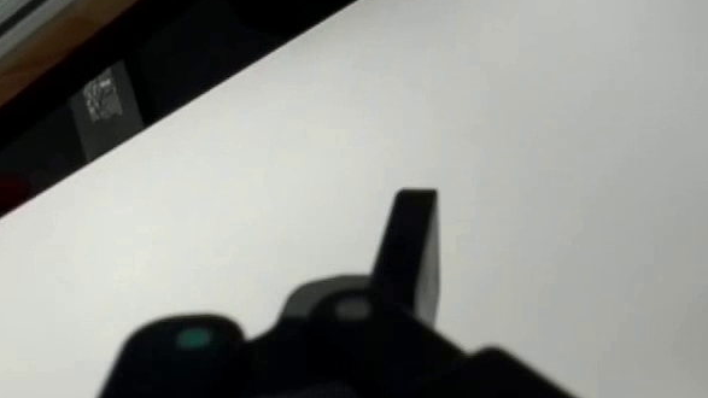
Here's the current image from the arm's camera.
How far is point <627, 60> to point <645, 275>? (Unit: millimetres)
~101 mm
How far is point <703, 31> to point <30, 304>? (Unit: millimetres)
~364 mm
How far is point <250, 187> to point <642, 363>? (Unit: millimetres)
~209 mm
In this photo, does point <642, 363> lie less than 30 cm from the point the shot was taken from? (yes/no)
No.
